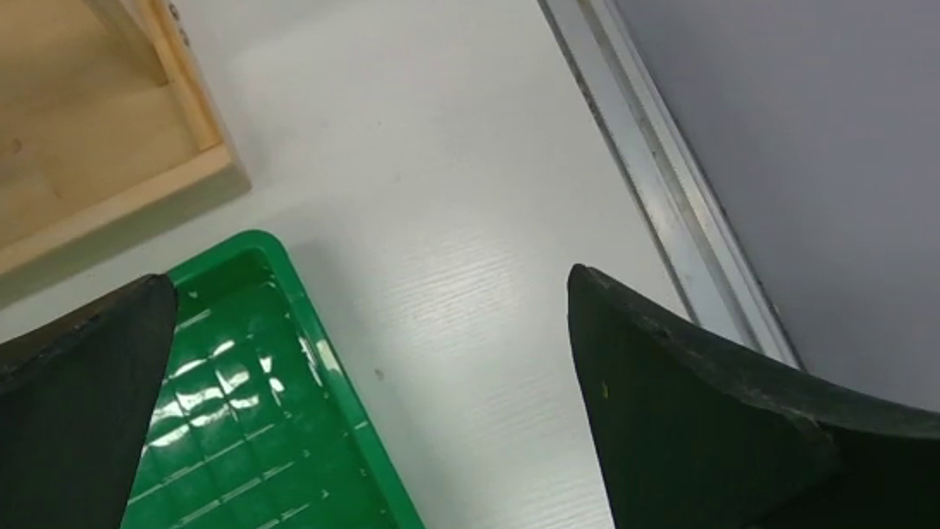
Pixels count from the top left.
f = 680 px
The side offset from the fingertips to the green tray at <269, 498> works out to 67 millimetres to the left.
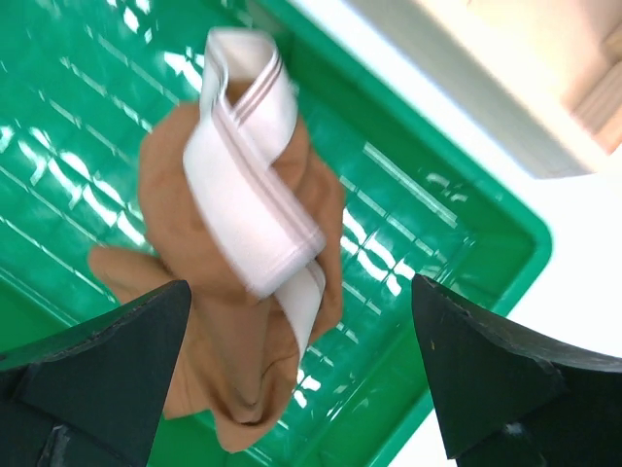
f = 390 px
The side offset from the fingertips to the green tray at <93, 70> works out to 133 millimetres to the left.
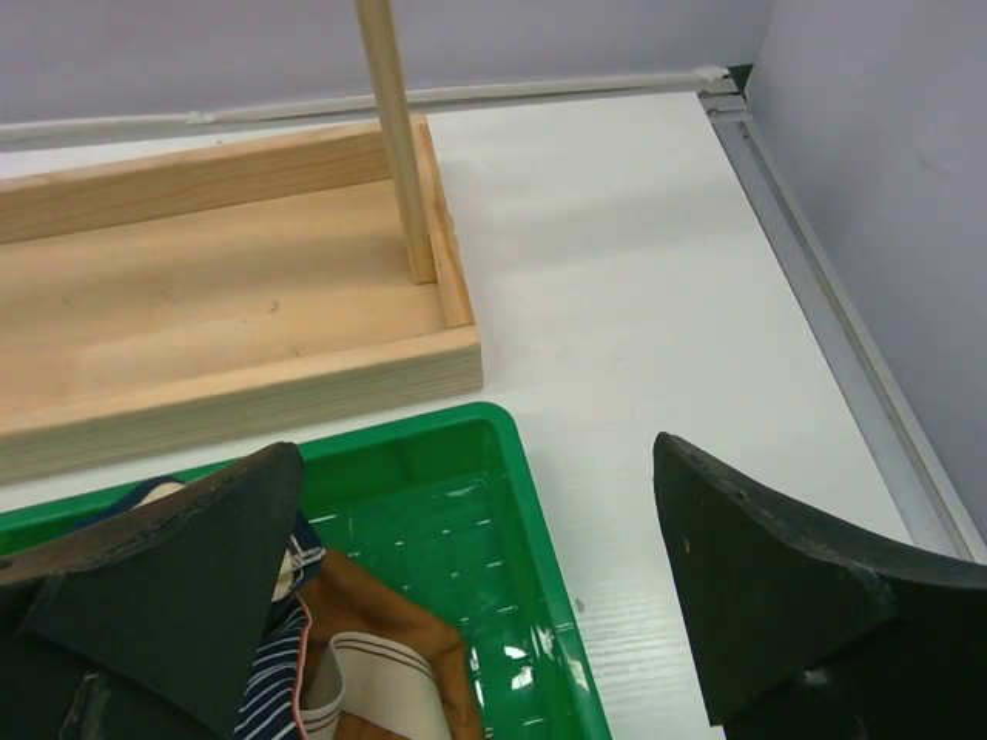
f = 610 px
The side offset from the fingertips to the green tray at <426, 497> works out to 36 millimetres to the left.
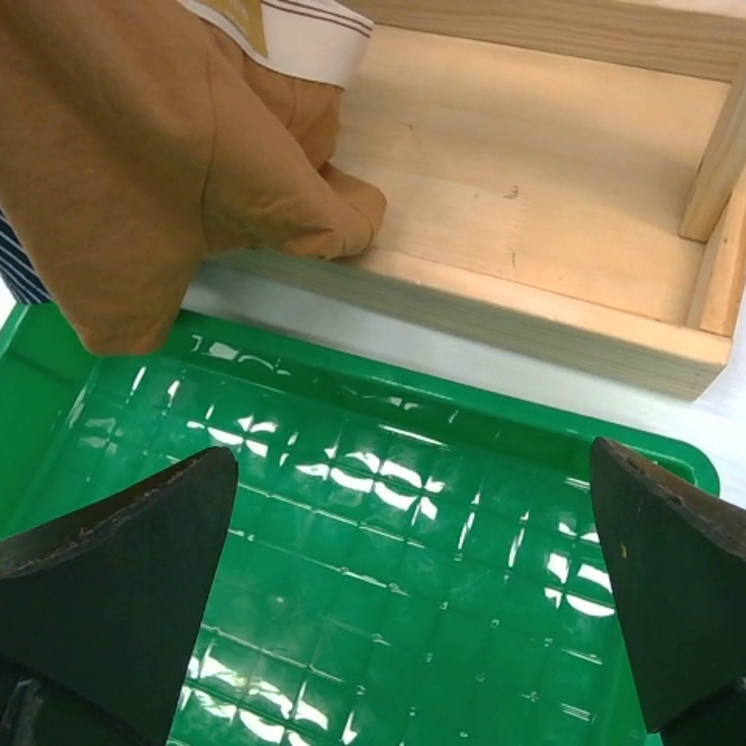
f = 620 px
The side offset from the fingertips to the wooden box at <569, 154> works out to 95 millimetres to the right.
